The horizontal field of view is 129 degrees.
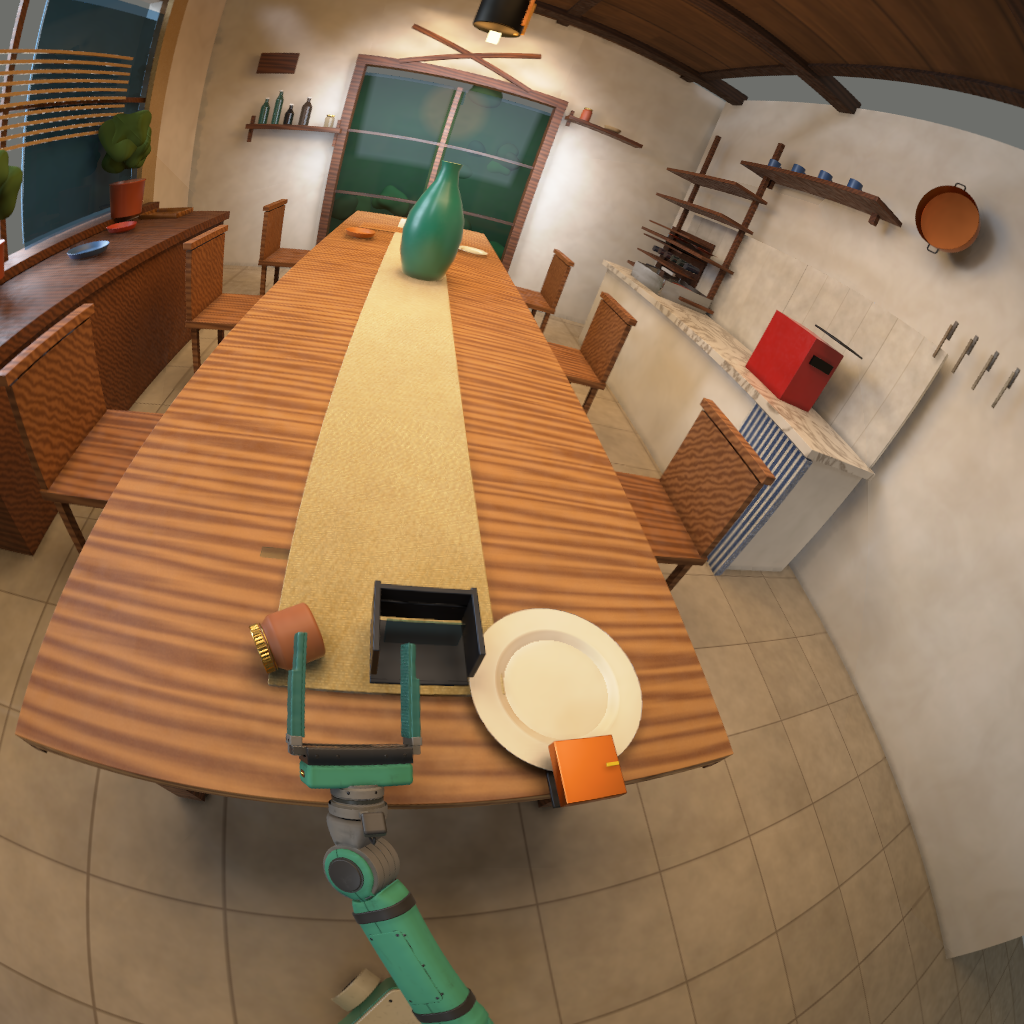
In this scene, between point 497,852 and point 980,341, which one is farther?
point 980,341

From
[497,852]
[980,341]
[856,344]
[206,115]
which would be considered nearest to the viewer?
[497,852]

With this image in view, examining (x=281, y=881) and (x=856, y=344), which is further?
(x=856, y=344)

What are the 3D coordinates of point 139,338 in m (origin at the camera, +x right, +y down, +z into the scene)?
(-2.087, -0.972, 1.807)

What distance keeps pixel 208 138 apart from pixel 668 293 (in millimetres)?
4726

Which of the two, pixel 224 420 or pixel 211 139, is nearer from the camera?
pixel 224 420

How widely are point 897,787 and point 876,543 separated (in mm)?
1446

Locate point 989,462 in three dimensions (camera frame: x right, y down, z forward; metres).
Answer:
(2.406, -0.249, 1.363)

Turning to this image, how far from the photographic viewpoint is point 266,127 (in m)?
2.657

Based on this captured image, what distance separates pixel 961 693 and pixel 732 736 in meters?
1.367

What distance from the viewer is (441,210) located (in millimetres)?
1860

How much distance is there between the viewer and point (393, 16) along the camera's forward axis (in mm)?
2247

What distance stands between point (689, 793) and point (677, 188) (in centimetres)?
538.5

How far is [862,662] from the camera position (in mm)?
2011

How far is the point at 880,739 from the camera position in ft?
5.750

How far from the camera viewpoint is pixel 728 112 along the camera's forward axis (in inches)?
120.26

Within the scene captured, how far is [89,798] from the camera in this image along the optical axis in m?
0.726

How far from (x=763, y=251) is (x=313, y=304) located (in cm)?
323.9

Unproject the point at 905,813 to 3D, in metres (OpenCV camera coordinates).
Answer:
(2.159, 1.654, 1.411)

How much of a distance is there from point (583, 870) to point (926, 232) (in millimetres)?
3453

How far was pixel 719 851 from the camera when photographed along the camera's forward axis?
1.217 m

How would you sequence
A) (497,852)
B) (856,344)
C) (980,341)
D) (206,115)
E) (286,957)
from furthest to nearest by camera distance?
(206,115), (856,344), (980,341), (497,852), (286,957)

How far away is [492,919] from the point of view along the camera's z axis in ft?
3.051
